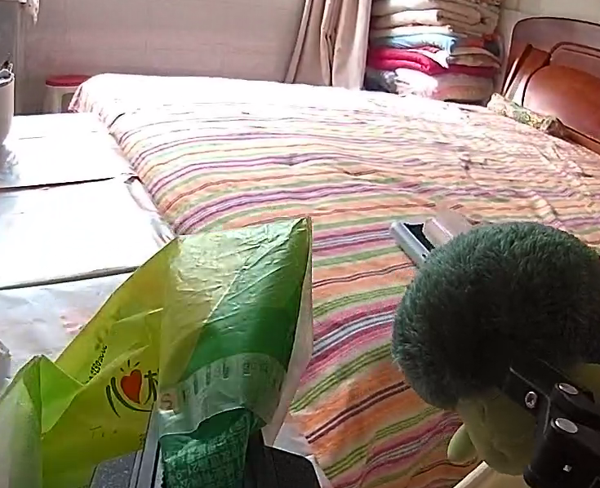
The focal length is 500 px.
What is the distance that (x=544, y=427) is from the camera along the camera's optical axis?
4.91 inches

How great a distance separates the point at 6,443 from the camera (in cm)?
11.1

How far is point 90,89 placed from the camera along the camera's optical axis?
134.2 cm

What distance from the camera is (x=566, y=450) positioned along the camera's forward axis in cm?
11.1

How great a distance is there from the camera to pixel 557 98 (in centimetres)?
216.7

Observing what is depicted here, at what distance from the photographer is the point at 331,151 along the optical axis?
900 millimetres

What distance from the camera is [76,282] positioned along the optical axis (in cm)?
41.7

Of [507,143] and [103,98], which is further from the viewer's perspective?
[507,143]

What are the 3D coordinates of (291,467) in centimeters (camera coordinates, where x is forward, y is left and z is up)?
(9.3, 0.1, -4.4)

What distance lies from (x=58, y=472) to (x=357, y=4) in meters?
3.004

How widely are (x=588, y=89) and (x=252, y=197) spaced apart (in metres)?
2.136

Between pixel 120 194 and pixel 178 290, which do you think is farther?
pixel 120 194

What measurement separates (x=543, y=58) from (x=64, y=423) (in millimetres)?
2742

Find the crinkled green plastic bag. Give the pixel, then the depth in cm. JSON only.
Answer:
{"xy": [188, 348], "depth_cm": 10.7}

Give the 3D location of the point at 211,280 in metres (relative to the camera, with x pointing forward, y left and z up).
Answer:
(0.121, 0.021, -0.009)

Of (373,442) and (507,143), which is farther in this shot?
(507,143)

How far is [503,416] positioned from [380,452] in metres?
0.215

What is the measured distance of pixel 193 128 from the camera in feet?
3.074
